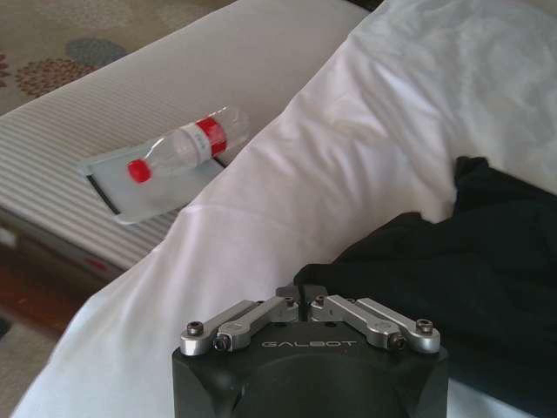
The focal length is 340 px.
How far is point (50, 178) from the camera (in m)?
0.466
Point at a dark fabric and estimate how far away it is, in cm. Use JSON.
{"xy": [474, 272], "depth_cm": 25.3}
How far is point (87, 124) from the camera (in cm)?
55.1
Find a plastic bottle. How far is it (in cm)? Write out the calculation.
Position in the image: (197, 141)
Endpoints: (180, 127), (197, 165)
Apparent size = sqrt((197 - 180)^2 + (165 - 127)^2) = 42 px
True size: about 5.9 cm
Depth = focal length * true size / apparent size = 340 * 5.9 / 42 = 47.8 cm
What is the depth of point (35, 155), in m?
0.484
